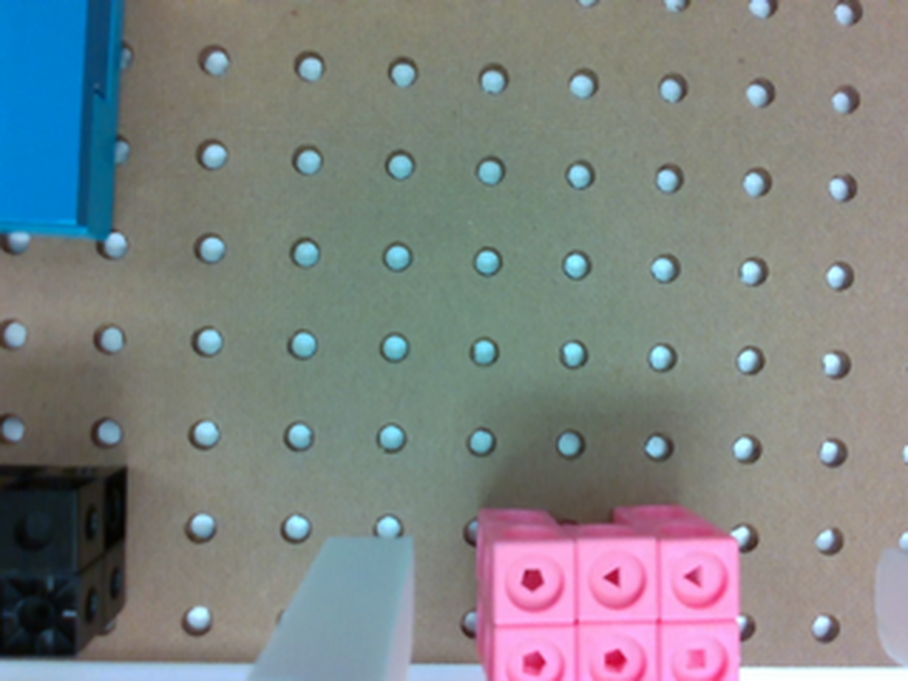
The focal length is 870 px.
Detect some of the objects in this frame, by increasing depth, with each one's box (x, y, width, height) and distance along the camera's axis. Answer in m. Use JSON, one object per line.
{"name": "black cube block", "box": [0, 468, 128, 111], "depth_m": 0.198}
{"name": "black cube block", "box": [0, 559, 105, 99], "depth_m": 0.200}
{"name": "pink cube block", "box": [482, 624, 94, 57], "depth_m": 0.206}
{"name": "pink cube block", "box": [576, 621, 85, 60], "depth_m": 0.207}
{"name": "pink cube block", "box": [573, 525, 85, 96], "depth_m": 0.208}
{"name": "pink cube block", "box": [658, 522, 83, 99], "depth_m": 0.209}
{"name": "pink cube block", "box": [480, 522, 96, 102], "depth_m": 0.211}
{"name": "pink cube block", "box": [661, 621, 80, 60], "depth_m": 0.214}
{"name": "black cube block", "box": [0, 465, 45, 17], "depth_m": 0.222}
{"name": "black cube block", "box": [102, 542, 26, 82], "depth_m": 0.225}
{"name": "pink cube block", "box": [474, 599, 17, 65], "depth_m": 0.230}
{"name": "pink cube block", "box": [477, 508, 79, 74], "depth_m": 0.233}
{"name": "pink cube block", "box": [613, 505, 88, 23], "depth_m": 0.237}

